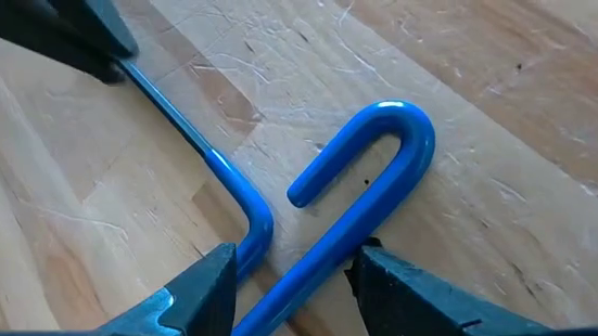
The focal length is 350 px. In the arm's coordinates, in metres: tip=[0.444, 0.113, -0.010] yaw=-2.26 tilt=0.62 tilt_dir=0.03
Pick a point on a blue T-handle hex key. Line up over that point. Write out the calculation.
Blue T-handle hex key: at (394, 117)
Where the gripper would land: (299, 255)
Gap right in the image ≈ 0.029 m
Gap up in the image ≈ 0.039 m
Image right, in the arm's axes = (cos(yaw), sin(yaw)) = (cos(-2.26), sin(-2.26)) = (-0.636, -0.772)
Image up, in the arm's axes = (-sin(yaw), cos(yaw)) = (0.772, -0.636)
Move = gap right × image right + gap up × image up = 0.029 × (-0.636, -0.772) + 0.039 × (0.772, -0.636) = (0.012, -0.047) m
Goal = tip + move = (0.444, 0.113) + (0.012, -0.047) = (0.456, 0.066) m
Distance to move = √(0.012² + (-0.047)²) = 0.049 m
Already lined up (within 0.02 m)? 0.049 ≥ 0.02, so no
